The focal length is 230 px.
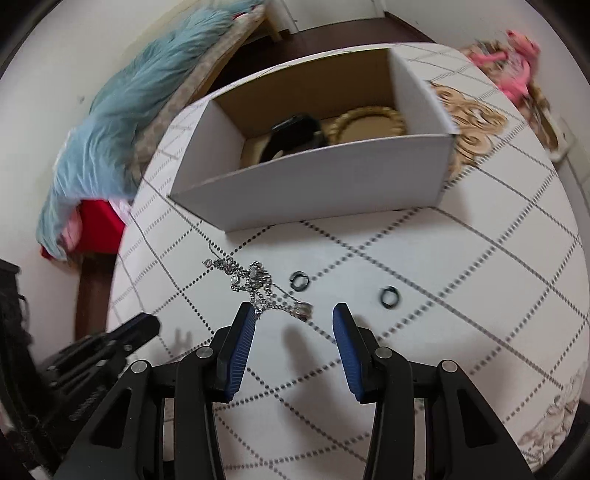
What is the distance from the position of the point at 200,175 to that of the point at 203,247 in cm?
7.1

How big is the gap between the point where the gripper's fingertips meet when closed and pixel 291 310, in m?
0.025

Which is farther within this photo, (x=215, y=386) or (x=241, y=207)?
(x=241, y=207)

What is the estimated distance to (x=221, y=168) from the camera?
192 millimetres

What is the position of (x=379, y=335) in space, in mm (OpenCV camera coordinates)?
(53, 52, 127)

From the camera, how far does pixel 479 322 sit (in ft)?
0.336

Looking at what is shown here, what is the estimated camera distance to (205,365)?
70 mm

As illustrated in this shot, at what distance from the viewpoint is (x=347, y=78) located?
153mm

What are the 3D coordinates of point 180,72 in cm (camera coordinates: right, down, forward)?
(-35.3, -55.9, 48.1)

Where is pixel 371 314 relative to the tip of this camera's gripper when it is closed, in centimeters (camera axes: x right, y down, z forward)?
(4.8, 0.3, 0.4)

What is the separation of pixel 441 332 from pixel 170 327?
0.228 meters

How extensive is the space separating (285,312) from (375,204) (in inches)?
3.81

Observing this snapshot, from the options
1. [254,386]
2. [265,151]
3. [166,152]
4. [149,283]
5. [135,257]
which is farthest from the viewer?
[166,152]

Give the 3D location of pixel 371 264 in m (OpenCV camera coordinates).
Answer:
(0.052, 0.009, 0.144)

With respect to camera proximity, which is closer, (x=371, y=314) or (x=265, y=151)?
(x=371, y=314)

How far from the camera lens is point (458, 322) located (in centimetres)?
10.9

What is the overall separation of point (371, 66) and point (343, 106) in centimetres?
5.3

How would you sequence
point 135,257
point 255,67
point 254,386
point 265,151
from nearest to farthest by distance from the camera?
point 254,386 → point 265,151 → point 135,257 → point 255,67

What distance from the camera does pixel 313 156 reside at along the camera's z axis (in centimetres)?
10.4

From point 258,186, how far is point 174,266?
0.468 feet

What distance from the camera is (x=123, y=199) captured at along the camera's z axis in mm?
382

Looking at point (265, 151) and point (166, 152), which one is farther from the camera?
point (166, 152)

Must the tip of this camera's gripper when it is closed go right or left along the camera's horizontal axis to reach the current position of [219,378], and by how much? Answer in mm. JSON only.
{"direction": "left", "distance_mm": 27}

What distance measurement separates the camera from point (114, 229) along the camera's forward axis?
0.499 meters

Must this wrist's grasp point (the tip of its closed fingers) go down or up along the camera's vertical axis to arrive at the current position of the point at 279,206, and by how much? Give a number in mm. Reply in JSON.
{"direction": "up", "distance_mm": 67}

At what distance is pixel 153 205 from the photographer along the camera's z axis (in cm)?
27.5

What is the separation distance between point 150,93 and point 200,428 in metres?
0.684
